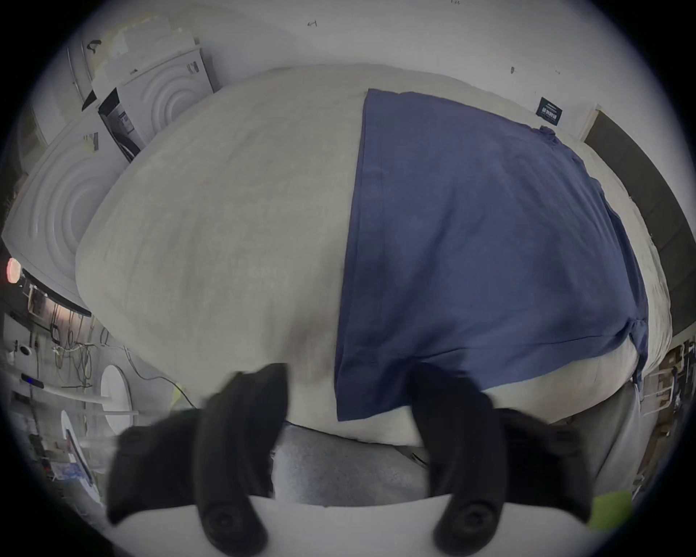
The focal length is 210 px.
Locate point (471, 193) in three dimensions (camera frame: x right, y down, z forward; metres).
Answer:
(0.147, -0.103, 0.205)

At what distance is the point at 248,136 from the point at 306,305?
11.73 inches

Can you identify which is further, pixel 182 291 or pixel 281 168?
pixel 281 168

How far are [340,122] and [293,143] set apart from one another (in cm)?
8.5

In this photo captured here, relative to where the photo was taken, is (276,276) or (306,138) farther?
(306,138)

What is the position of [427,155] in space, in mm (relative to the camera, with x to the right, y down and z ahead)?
(107, -167, 234)

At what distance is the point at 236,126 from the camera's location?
0.281 meters

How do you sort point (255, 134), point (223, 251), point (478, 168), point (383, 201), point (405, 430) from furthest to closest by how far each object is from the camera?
point (255, 134) → point (478, 168) → point (383, 201) → point (223, 251) → point (405, 430)

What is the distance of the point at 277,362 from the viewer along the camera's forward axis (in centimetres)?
12.8

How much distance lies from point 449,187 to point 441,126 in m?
0.130

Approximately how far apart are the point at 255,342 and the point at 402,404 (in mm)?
109

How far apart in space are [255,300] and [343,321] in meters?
0.068

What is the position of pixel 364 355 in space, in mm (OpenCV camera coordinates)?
(10, 48, 126)

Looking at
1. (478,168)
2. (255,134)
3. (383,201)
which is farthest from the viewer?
(255,134)

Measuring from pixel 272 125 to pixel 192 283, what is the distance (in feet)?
0.914

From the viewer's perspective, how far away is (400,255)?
165 millimetres

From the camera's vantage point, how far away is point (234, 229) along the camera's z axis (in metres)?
0.173

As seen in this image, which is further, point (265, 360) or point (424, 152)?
point (424, 152)

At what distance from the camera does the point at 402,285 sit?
0.505 feet

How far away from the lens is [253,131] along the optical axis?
10.21 inches

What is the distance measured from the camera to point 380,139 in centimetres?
22.0

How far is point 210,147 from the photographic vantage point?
10.03 inches

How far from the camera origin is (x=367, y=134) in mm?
226
